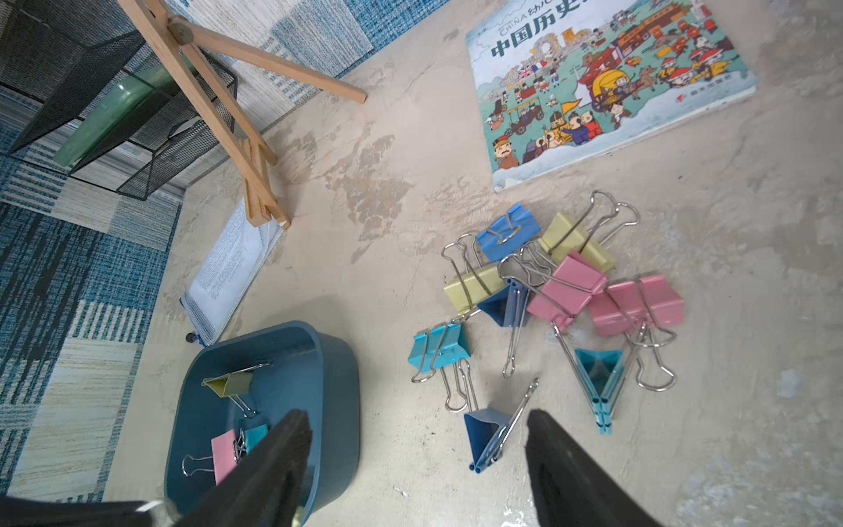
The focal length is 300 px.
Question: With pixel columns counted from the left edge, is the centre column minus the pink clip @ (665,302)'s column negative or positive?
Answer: Negative

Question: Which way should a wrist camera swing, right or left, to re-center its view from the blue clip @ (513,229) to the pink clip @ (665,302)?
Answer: Right

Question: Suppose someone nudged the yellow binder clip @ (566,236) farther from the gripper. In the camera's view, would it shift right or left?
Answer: Right

